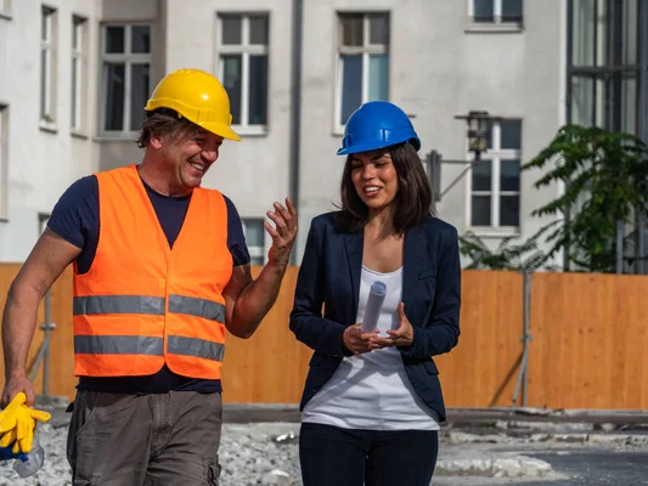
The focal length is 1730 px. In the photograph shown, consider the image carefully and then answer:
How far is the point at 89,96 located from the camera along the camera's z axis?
34501 mm

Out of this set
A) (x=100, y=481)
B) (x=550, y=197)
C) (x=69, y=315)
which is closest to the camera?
(x=100, y=481)

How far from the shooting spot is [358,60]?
33005 mm

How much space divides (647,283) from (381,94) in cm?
1051

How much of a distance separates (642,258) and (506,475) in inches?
557

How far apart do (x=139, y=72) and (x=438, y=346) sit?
29.5 m

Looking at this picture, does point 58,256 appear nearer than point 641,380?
Yes

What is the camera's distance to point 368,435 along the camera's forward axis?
5.72 metres

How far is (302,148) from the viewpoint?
1287 inches

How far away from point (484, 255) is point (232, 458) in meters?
14.7

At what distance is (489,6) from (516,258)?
19.4 feet

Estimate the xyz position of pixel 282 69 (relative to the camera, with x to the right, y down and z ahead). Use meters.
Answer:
(-0.79, -3.31, 32.93)

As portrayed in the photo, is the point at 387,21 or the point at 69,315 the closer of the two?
the point at 69,315

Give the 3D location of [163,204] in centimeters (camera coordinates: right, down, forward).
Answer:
(-54, -13, 582)

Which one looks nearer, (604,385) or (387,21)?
(604,385)

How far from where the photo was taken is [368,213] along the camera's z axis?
19.5ft

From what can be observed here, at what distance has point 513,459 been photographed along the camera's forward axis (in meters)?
13.8

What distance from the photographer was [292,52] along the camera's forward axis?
3284 cm

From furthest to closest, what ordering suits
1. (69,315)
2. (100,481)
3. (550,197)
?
1. (550,197)
2. (69,315)
3. (100,481)

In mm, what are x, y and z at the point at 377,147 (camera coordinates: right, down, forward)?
(181, -324, 5853)

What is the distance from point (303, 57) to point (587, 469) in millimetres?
19377

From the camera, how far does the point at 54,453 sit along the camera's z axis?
12.9 metres

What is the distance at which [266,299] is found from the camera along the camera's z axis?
19.4 feet
